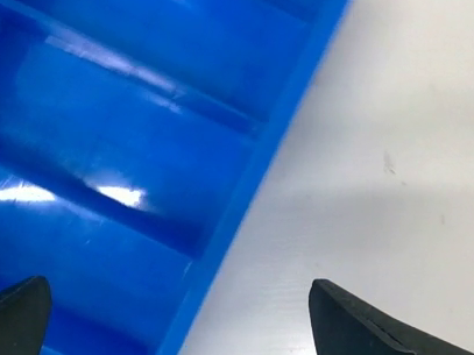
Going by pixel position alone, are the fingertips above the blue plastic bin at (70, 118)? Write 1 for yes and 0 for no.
0
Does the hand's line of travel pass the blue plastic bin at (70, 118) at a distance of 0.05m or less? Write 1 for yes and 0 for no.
0
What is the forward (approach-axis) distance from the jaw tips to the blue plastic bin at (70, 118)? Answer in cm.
16.8cm
